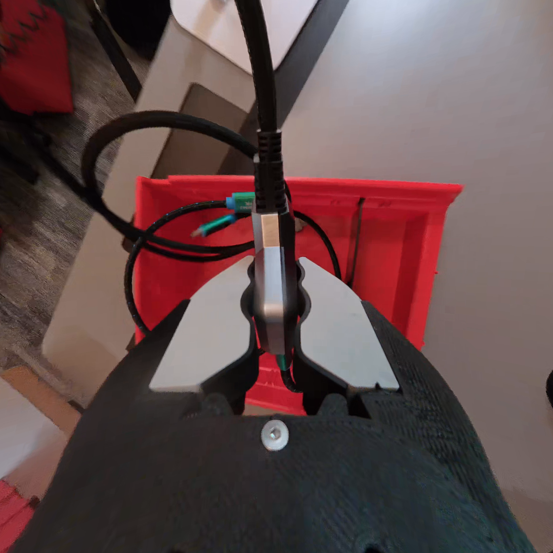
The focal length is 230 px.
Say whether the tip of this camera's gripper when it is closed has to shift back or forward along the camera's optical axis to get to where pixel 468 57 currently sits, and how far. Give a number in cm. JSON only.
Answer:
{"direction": "forward", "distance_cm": 9.5}

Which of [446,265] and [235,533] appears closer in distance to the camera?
[235,533]

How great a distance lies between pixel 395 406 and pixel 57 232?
1.763 metres

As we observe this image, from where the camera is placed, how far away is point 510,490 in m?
0.282

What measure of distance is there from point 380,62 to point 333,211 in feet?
0.557

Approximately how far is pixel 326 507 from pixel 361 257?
0.269m

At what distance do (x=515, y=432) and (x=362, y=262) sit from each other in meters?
0.267

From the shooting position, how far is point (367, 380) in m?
0.065

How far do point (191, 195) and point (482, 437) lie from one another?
44.7cm

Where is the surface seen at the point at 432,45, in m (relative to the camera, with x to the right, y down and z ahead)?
(0.164, -0.243, 0.244)

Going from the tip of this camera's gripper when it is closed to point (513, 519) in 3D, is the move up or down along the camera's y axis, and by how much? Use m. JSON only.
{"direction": "down", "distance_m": 0.054}

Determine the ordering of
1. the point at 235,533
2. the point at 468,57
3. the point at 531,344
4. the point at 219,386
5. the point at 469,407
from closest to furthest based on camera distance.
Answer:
1. the point at 235,533
2. the point at 219,386
3. the point at 468,57
4. the point at 531,344
5. the point at 469,407

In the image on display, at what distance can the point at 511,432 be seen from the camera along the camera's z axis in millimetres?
274

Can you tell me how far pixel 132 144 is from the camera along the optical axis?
334 millimetres

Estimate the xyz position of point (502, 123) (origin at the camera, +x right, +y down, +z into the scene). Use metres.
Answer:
(0.234, -0.158, 0.240)

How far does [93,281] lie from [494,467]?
0.616 metres

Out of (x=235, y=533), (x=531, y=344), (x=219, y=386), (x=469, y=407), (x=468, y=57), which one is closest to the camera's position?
(x=235, y=533)

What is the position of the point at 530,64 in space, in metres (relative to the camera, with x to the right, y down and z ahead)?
(0.251, -0.209, 0.229)

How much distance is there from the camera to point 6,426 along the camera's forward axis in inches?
14.94

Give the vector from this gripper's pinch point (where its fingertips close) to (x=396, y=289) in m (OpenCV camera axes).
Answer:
(0.145, 0.025, 0.135)

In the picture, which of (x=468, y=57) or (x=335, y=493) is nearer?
(x=335, y=493)

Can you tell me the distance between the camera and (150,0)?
0.948 m

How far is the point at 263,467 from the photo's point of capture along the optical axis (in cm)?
4.5

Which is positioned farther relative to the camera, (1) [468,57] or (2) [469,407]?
(2) [469,407]

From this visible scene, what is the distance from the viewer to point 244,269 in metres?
0.113

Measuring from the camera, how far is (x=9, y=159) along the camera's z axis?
123.7 centimetres

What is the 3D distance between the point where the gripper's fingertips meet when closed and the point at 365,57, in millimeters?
279
